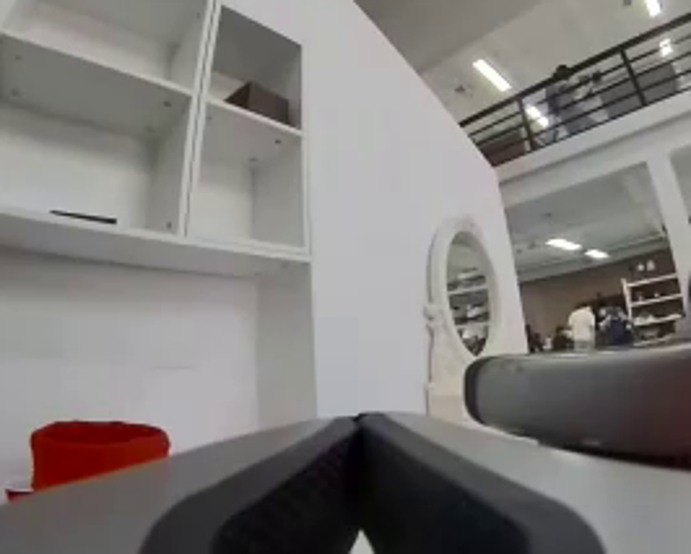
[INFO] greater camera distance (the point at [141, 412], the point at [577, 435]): The point at [141, 412]
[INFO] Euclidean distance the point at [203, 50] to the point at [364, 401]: 102.1 cm
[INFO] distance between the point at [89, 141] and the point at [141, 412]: 58.9 cm
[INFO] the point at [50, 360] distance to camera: 63.9 cm
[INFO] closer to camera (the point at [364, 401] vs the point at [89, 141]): The point at [89, 141]
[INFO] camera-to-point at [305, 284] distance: 82.6 cm
